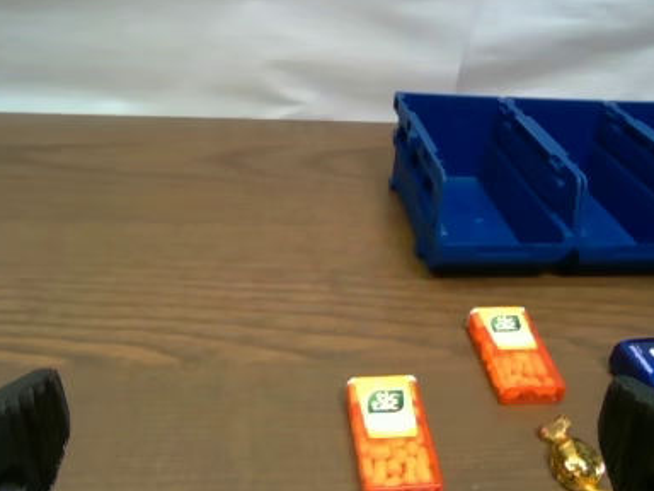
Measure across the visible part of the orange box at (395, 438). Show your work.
Real size ≈ 3.8 cm
Endpoints: (355, 445), (429, 433)
Size in pixels = √((429 − 355)² + (445 − 433)²) = 75 px
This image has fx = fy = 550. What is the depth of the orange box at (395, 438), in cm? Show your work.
Depth = focal length × real size ÷ size in pixels = 550 × 3.8 ÷ 75 = 27.9 cm
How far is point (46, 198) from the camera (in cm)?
45.8
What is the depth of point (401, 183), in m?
0.466
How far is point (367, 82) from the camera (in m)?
0.589
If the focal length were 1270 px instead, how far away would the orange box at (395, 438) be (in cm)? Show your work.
Depth = focal length × real size ÷ size in pixels = 1270 × 3.8 ÷ 75 = 64.3 cm
